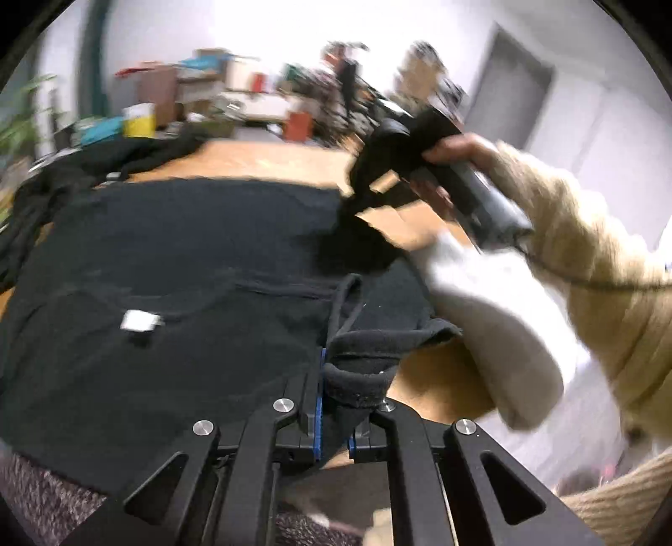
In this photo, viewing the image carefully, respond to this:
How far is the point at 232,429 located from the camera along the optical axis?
68mm

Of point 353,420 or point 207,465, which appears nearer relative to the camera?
point 207,465

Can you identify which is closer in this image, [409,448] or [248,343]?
[409,448]

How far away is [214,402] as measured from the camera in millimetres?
152

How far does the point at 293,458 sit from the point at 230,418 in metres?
0.103

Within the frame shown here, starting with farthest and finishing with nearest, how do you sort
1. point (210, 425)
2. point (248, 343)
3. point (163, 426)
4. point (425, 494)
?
point (248, 343) > point (163, 426) > point (210, 425) > point (425, 494)

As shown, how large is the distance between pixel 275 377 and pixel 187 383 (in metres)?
0.067

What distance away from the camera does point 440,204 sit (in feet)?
0.704

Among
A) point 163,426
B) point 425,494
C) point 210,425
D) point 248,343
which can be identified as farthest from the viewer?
point 248,343

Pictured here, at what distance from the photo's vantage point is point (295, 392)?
3.49 inches

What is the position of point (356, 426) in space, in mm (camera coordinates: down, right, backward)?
(47, 8, -77)

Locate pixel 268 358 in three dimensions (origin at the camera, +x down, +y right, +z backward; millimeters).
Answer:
(55, -49, -185)

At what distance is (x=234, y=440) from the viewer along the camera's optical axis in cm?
6.3

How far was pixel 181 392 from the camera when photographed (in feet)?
0.500

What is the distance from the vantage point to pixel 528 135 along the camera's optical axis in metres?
2.222

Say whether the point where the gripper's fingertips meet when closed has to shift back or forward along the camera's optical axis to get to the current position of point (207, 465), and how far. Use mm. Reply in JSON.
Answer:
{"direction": "back", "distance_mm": 80}

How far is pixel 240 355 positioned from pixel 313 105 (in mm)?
2270

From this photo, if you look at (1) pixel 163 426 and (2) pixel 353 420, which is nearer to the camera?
(2) pixel 353 420

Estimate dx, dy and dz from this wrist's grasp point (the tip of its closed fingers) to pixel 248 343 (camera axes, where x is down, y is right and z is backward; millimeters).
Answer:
(11, -66, -60)

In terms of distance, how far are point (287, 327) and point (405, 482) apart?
0.556 ft

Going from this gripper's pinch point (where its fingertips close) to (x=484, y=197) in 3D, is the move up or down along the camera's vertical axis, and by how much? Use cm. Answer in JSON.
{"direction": "up", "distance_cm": 10.1}

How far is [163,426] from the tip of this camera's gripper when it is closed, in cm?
13.5

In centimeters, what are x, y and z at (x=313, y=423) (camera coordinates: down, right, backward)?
(4.4, -0.6, -7.4)

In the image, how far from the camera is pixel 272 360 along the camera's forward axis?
18.3 centimetres

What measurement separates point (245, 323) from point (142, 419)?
11.8 cm

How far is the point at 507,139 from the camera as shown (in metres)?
2.416
